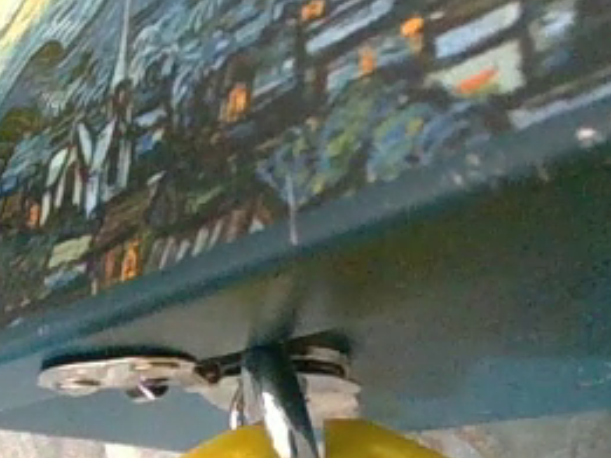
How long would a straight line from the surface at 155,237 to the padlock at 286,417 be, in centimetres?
approx. 2.1 centimetres
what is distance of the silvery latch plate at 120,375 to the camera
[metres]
approx. 0.095 metres
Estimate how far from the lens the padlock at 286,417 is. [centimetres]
approx. 8.6 centimetres
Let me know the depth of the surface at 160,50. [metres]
approx. 0.088 metres
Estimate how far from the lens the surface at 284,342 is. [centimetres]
approx. 9.0 centimetres
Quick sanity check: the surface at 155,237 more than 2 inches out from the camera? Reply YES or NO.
YES
